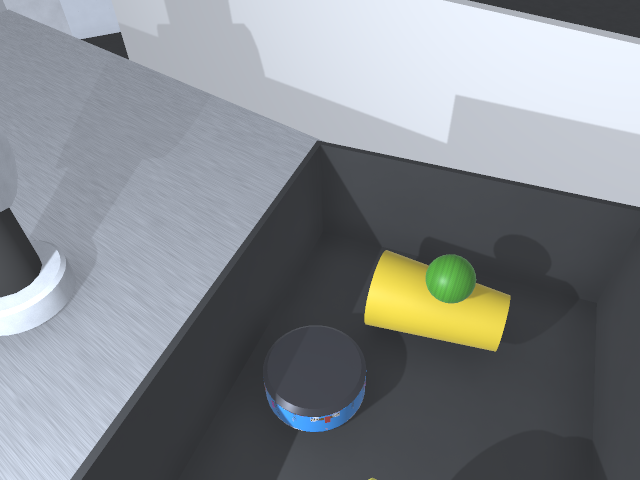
<question>Checking: how far is the can at 314,378 from my camera right now? Round it. Say it as you would aloud.</question>
<answer>Forty-one centimetres</answer>
<question>The point at 433,335 is how far from the camera? Round it. Say it as you would aloud.</question>
<answer>Forty-four centimetres</answer>
<question>Which object has the greater depth, the point at 147,332 or the ball at 450,278?</question>
<answer>The point at 147,332</answer>
<question>At what distance from the camera does the point at 508,225 appear? Round it. Say it as you would aloud.</question>
<answer>Forty-seven centimetres</answer>
<question>The cup at 429,315 is how far from the camera? Round it. Say it as you would aloud.</question>
<answer>Forty-three centimetres</answer>
<question>Which one is closer up, the point at 101,155 or the point at 133,384?</question>
<answer>The point at 133,384</answer>
<question>Is the camera more than 40 centimetres away from the point at 259,200?</question>
<answer>Yes</answer>
<question>What's the 3D distance the point at 259,200 to the cup at 429,315? Round it. Say it as you would aloud.</question>
<answer>Twenty-eight centimetres</answer>
